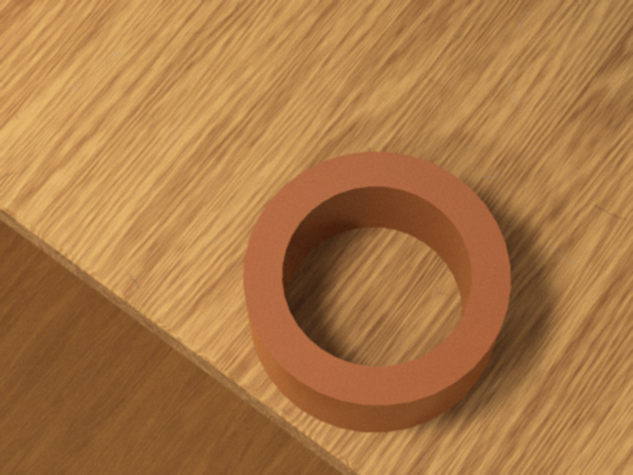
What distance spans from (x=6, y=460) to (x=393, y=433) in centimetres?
99.9

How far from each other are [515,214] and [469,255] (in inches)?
2.57

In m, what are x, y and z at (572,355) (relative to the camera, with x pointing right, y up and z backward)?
(0.108, -0.050, -0.650)

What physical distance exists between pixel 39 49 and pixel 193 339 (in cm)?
15.7

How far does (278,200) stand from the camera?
0.62 meters

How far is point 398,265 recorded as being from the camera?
0.67m

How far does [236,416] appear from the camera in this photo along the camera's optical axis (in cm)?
157.9

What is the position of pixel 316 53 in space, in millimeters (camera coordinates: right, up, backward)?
(0, 84, -700)

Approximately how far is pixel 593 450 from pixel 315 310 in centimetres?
13.1

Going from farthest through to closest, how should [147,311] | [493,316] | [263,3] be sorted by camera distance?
[263,3] > [147,311] > [493,316]

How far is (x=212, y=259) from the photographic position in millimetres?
666

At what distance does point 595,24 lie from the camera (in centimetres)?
70.4

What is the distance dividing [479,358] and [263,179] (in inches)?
5.44

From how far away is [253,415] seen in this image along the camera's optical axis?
1.58m

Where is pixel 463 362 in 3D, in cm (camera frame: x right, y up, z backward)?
(5.8, -4.9, -60.0)

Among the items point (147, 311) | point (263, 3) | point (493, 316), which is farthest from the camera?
point (263, 3)

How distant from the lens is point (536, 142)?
0.68 meters

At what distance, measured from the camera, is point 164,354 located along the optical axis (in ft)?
5.25

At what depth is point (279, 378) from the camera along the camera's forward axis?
624 mm

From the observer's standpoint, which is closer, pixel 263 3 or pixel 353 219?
pixel 353 219

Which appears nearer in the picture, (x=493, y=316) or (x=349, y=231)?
(x=493, y=316)

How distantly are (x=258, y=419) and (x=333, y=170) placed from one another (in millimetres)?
976
